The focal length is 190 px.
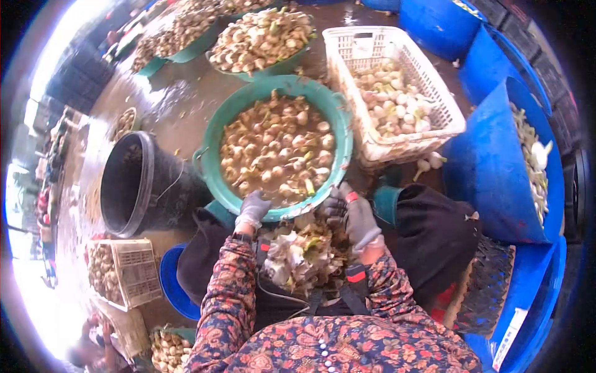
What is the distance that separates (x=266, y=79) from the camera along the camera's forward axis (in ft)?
2.181

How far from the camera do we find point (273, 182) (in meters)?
0.635

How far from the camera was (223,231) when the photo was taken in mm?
482

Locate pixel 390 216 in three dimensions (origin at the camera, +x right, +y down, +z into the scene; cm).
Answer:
(24.7, 6.0, 46.9)

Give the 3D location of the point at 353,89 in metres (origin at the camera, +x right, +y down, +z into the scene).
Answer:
(0.157, -0.299, 0.476)

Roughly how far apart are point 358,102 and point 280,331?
0.551 meters

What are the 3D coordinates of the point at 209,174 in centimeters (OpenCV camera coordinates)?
(-31.0, -6.7, 61.5)

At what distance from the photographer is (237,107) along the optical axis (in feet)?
2.192

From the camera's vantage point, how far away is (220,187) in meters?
0.615

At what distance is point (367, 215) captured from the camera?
33.9cm

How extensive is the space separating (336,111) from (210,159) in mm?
474

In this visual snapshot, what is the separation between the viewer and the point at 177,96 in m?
0.894

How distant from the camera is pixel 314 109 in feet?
2.155

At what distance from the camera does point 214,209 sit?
0.539 meters
